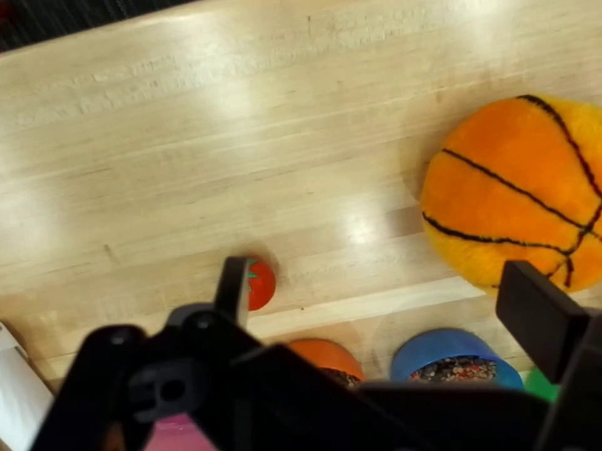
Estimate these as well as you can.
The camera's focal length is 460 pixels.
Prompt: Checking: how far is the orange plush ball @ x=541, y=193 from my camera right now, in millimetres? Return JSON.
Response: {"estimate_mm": 259}

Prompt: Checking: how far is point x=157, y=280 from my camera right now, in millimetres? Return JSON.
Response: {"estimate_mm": 399}

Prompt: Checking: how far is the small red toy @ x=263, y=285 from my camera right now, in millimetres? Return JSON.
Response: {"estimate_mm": 367}

